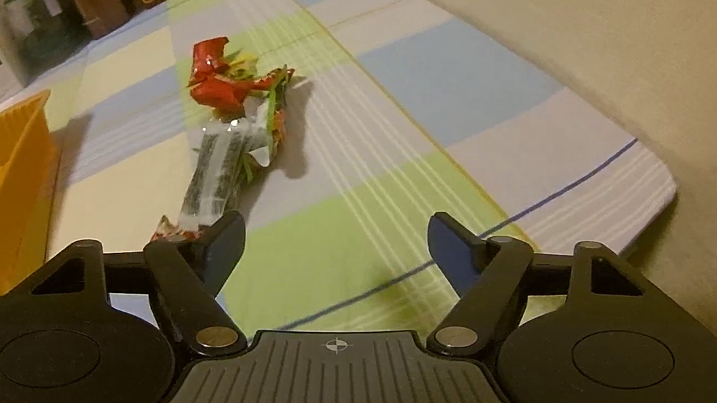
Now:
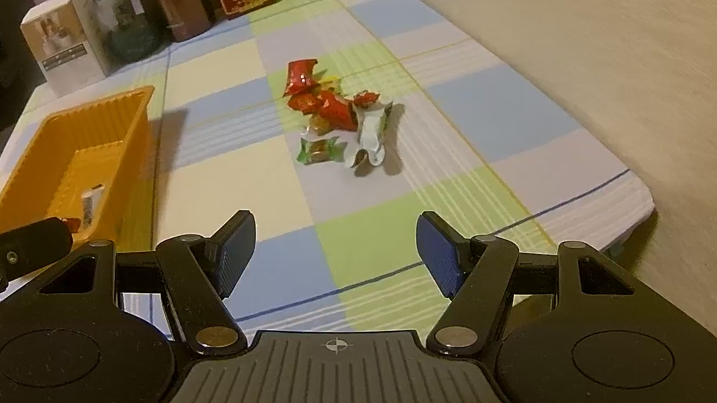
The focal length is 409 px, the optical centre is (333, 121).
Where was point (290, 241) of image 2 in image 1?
hidden
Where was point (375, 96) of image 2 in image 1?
[288, 74]
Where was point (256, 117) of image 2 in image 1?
[159, 114]
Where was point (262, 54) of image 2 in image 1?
[174, 41]
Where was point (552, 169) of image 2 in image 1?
[531, 148]
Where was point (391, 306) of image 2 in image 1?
hidden
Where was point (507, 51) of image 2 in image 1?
[459, 3]
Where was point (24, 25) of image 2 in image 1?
out of view
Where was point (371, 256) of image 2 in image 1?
[282, 292]
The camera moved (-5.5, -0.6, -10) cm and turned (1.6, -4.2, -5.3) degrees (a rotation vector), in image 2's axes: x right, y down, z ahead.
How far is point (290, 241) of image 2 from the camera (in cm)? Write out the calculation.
In image 1: hidden, so can't triangulate
Depth by eye ≈ 35.7 cm
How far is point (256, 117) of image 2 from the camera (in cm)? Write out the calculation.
In image 1: (159, 114)
Lens distortion: too large to triangulate
Depth by eye ≈ 51.8 cm
